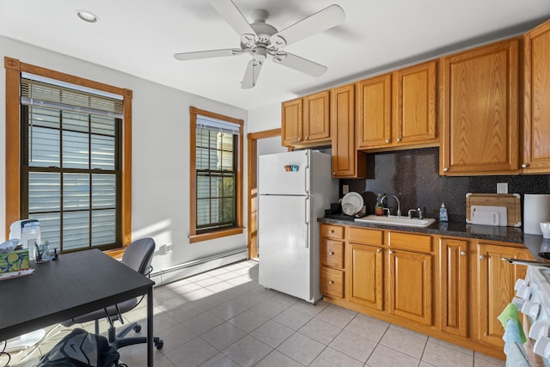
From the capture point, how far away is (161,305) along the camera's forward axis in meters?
2.81

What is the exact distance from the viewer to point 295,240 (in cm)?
294

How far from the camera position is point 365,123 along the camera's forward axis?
2803 millimetres

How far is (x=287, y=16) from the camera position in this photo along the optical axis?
200 centimetres

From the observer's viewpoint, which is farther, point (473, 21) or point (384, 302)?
point (384, 302)

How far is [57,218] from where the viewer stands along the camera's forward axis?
2.63 metres

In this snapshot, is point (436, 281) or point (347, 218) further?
point (347, 218)

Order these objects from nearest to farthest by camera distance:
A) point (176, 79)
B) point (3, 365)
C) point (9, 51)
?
point (3, 365)
point (9, 51)
point (176, 79)

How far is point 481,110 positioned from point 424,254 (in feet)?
4.26

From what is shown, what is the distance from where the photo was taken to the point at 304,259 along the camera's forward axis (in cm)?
286

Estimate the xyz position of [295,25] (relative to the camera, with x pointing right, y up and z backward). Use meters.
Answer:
(0.13, 0.99, -1.63)

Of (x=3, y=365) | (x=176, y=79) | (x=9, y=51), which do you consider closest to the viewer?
(x=3, y=365)

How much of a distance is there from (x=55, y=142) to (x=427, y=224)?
368 cm

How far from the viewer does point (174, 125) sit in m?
3.49

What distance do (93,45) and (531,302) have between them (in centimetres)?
346

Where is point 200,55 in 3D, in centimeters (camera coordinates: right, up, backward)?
(-58, 99, -201)

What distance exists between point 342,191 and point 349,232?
2.58ft

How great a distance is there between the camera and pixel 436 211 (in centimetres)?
268

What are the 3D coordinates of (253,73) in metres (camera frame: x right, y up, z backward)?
(-0.18, 0.92, -2.17)

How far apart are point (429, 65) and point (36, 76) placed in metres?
3.68

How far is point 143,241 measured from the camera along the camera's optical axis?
2109 millimetres

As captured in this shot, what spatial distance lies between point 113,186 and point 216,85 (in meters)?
1.76
